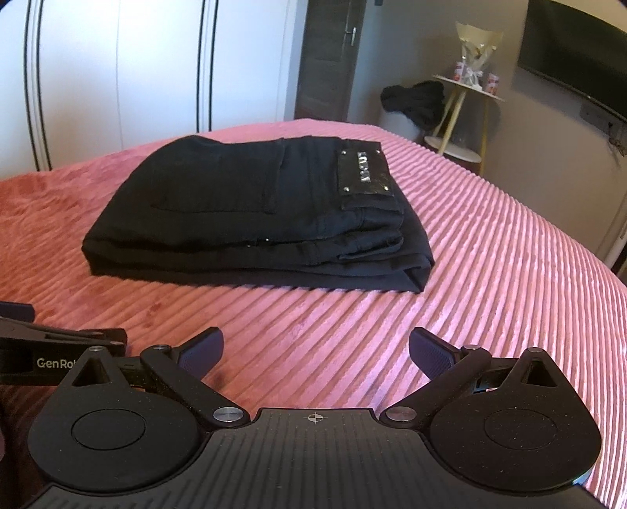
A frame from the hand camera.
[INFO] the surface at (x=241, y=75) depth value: 1.23 m
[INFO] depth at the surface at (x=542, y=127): 1.27 m
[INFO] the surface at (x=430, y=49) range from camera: 1.70 m
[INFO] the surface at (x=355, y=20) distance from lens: 2.10 m
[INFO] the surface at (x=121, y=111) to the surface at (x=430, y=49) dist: 2.12 m
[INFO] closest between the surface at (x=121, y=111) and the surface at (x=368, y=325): The surface at (x=368, y=325)
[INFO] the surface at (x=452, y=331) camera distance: 0.22 m
